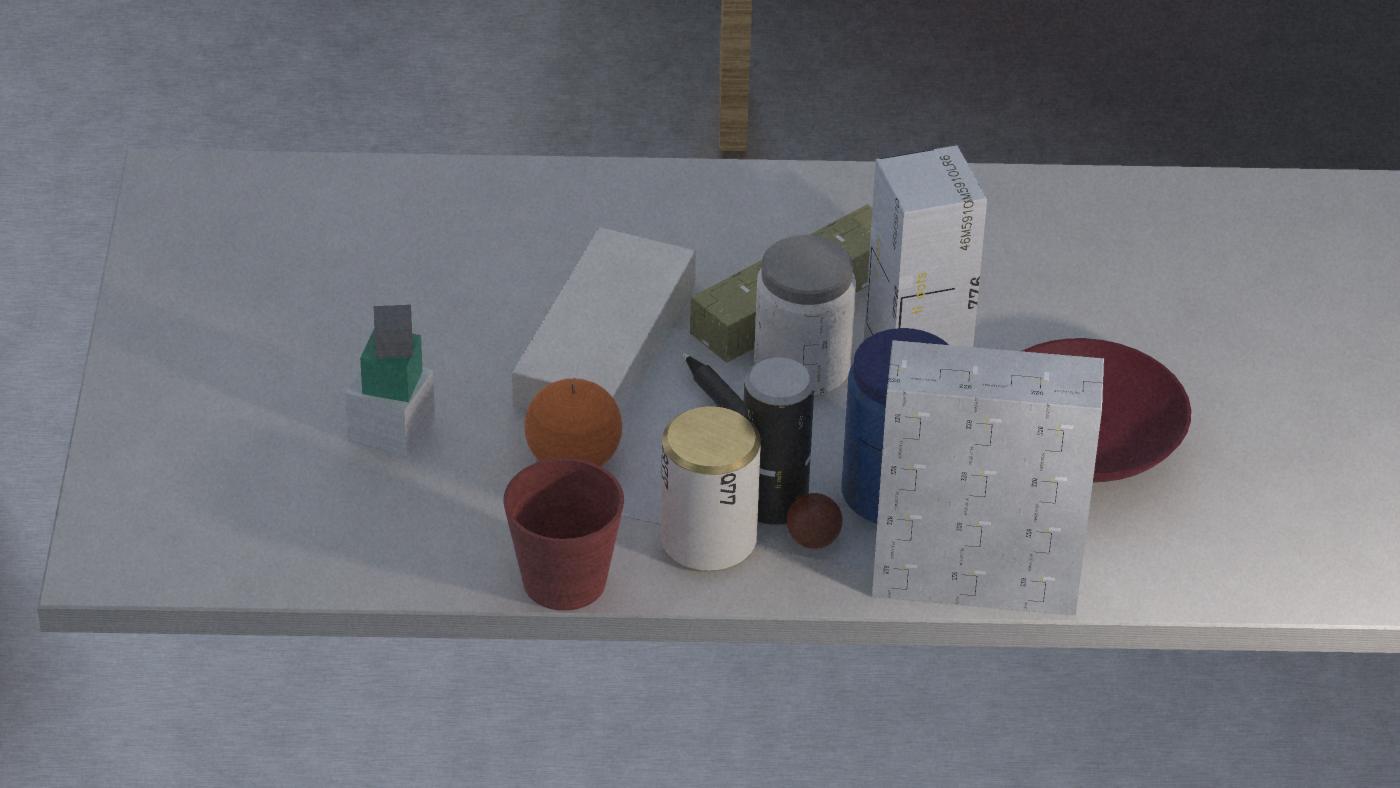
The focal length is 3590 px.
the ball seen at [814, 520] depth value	2.73 meters
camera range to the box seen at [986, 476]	2.62 meters
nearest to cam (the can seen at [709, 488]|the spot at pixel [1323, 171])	The can seen at [709, 488]
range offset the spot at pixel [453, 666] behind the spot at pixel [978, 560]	1.12 meters
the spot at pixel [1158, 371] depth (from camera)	2.86 meters
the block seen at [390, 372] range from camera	2.78 meters
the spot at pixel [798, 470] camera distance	2.74 meters
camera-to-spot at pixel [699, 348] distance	2.93 meters
